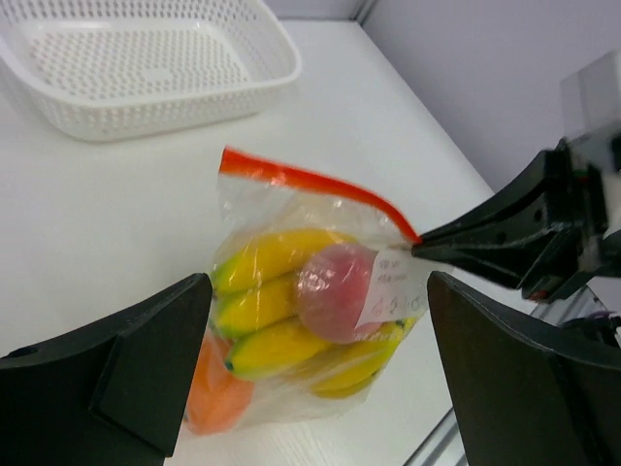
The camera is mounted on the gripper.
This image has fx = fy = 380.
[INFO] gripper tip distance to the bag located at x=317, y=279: 120 mm
